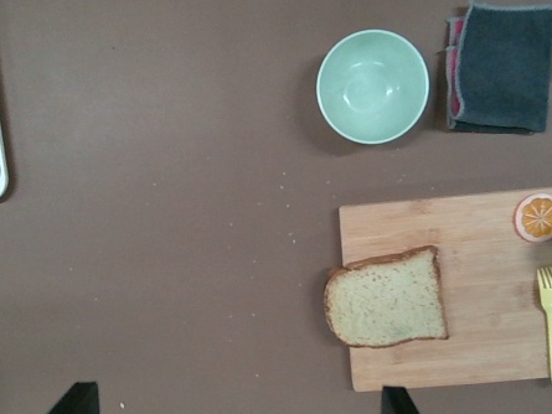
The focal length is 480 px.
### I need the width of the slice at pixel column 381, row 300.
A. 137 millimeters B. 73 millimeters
A. 137 millimeters

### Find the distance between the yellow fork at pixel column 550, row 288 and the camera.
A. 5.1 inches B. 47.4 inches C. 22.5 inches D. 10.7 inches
C. 22.5 inches

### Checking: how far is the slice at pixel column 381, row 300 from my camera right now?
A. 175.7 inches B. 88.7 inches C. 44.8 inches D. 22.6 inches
D. 22.6 inches

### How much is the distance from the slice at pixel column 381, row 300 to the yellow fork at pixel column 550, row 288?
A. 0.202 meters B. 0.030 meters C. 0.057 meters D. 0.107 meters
A. 0.202 meters

